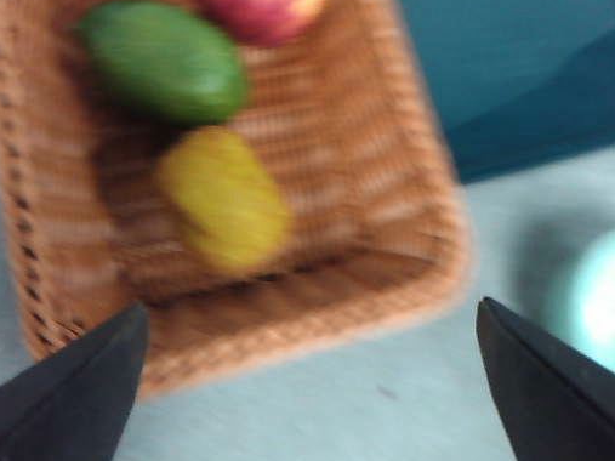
Is the breadth of the yellowish fruit smaller than 2.5 cm? True or false? -> False.
How long do you think the yellowish fruit is? Round it. -> 7 cm.
